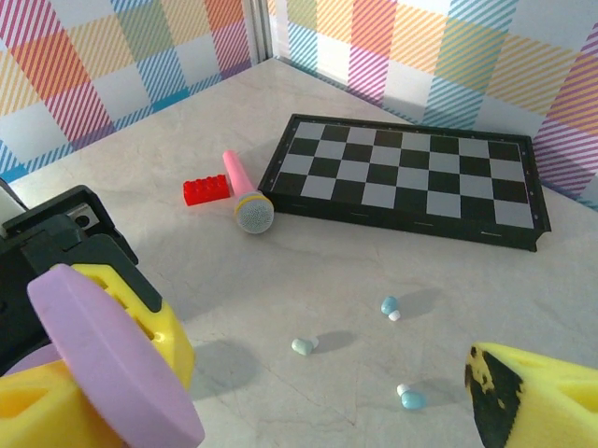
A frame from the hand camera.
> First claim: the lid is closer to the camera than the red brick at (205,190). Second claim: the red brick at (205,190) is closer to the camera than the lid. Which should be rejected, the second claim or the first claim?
The second claim
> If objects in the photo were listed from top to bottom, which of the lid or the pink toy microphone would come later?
The lid
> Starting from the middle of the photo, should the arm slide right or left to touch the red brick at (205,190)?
Left
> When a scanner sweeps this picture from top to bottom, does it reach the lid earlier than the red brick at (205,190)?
No
